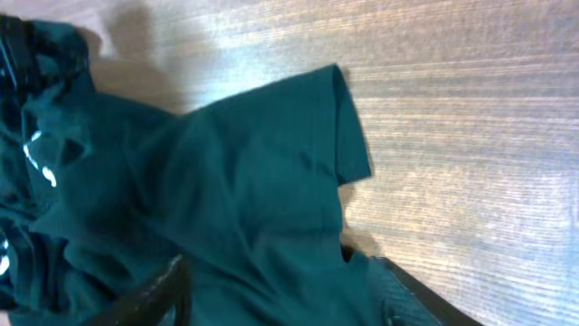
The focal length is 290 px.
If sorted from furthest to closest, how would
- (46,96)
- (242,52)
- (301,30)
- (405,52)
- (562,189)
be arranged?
(46,96)
(242,52)
(301,30)
(405,52)
(562,189)

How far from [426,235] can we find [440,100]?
0.10m

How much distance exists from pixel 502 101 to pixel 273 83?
168 mm

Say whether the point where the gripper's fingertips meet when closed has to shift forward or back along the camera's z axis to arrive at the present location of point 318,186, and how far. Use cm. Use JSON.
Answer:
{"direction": "forward", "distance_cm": 13.6}

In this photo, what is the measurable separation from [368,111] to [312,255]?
0.12 metres

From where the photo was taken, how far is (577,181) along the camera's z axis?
17.3 centimetres

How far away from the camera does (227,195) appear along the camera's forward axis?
0.834 feet

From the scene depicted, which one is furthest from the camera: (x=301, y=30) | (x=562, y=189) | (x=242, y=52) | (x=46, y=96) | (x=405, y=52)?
(x=46, y=96)

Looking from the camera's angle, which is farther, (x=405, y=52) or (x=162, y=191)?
(x=162, y=191)

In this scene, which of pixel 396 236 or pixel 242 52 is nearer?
pixel 396 236

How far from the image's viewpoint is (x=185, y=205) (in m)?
0.27

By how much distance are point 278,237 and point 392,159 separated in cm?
10.6

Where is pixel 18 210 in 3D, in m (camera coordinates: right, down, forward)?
(-0.330, 0.060, 0.358)

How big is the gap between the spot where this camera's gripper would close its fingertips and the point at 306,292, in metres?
0.14

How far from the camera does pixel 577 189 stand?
172 mm

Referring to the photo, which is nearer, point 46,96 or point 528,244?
point 528,244

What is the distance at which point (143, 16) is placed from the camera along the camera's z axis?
0.33m

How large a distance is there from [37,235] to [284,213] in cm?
29.5

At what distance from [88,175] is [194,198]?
0.12 meters

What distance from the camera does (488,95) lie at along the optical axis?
19.4 cm

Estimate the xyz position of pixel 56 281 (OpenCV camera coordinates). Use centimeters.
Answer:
(-25.2, 13.0, 31.8)

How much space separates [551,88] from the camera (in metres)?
0.18

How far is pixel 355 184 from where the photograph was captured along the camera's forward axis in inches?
8.78

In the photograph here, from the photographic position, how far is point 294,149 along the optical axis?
0.790ft

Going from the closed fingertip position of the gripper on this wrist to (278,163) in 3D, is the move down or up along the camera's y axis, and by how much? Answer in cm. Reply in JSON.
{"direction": "up", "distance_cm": 3.4}

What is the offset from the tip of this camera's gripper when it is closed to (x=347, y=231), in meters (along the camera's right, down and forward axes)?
(0.047, 0.018, 0.127)

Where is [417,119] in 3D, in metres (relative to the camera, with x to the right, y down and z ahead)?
(0.094, -0.030, 0.209)
